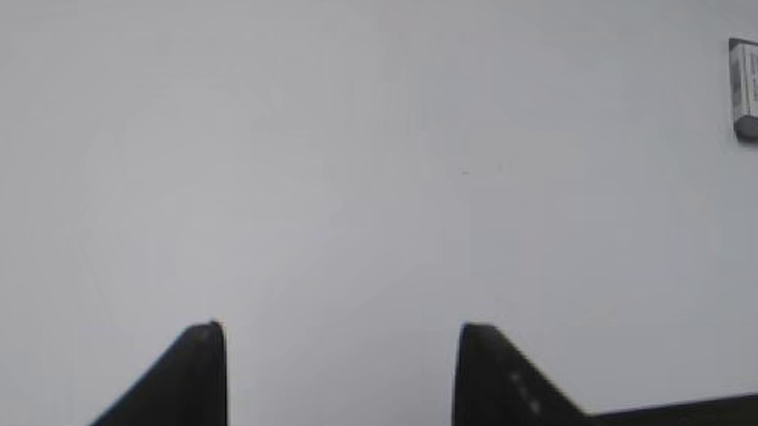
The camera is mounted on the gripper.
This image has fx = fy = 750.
The Euclidean distance from the gripper fingertips to the grey-ended white eraser located at x=746, y=54 is 36 centimeters.
